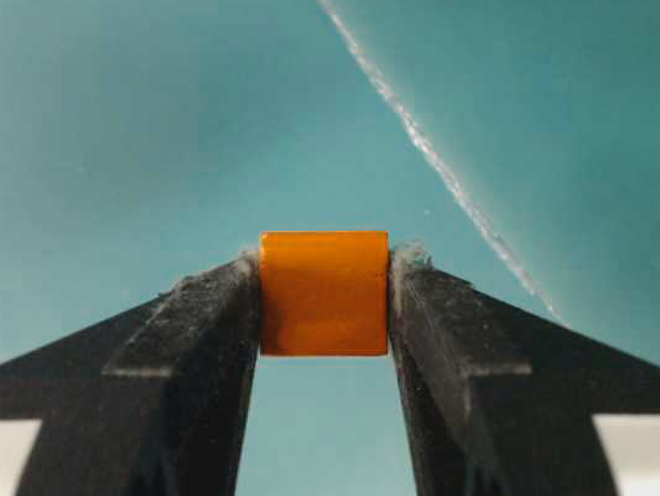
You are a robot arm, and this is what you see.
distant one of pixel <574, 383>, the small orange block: the small orange block
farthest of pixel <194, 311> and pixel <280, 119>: pixel <280, 119>
